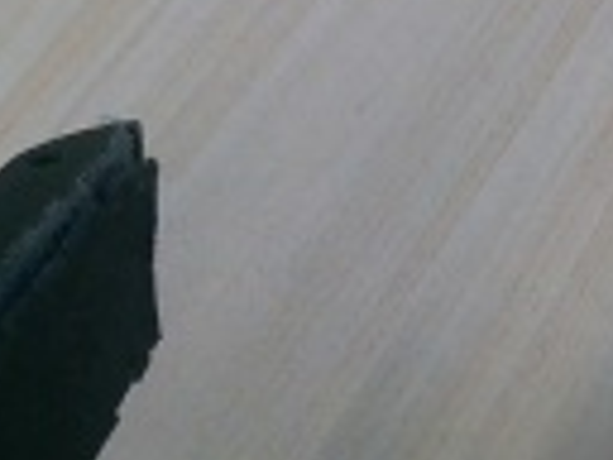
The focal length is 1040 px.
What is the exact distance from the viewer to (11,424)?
0.075m

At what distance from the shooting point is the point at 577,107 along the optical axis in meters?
0.157

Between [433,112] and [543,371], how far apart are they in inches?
1.72

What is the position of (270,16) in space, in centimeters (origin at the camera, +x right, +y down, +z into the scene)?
(-0.6, -3.5, 17.0)

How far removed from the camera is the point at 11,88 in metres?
0.167

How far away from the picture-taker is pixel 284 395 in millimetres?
141

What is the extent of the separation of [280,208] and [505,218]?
33 millimetres

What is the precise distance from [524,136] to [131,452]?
0.071 meters

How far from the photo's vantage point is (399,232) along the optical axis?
5.92 inches

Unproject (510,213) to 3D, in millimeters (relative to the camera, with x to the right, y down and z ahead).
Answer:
(30, -3, 150)

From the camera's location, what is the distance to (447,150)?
0.510 feet

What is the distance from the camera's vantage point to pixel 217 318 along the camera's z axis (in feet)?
0.483

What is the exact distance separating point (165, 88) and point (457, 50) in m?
0.046

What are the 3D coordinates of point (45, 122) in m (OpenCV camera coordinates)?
(-0.039, -0.017, 0.164)

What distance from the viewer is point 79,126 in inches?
6.44

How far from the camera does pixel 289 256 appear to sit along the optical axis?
0.150m

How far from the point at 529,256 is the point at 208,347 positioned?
0.151ft

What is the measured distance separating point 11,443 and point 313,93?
96 millimetres
